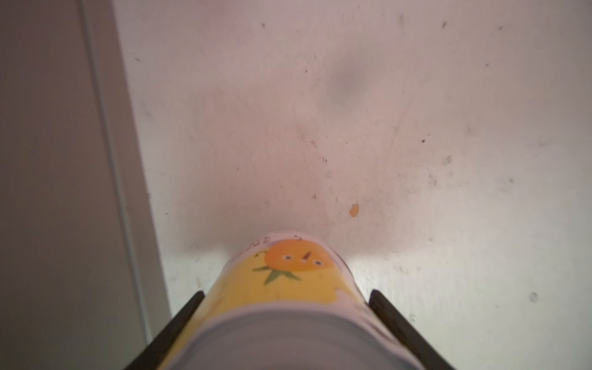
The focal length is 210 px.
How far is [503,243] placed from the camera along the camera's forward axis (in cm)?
13.1

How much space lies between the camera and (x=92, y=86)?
0.109 m

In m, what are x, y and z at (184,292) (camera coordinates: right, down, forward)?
(-0.065, 0.067, 0.137)

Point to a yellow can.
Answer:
[289, 281]

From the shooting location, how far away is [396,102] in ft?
0.415

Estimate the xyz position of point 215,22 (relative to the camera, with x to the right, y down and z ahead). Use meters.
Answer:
(-0.041, -0.092, 0.126)

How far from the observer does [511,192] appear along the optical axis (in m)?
0.129

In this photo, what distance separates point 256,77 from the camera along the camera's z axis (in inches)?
5.01

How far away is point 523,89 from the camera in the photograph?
4.89 inches

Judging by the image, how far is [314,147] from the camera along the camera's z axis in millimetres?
129

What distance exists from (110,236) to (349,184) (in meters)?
0.136

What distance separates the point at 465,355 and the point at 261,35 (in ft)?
0.764

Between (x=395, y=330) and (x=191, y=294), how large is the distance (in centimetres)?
12.1

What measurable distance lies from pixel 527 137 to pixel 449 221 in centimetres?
6.6

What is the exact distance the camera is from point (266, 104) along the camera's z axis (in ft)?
0.421
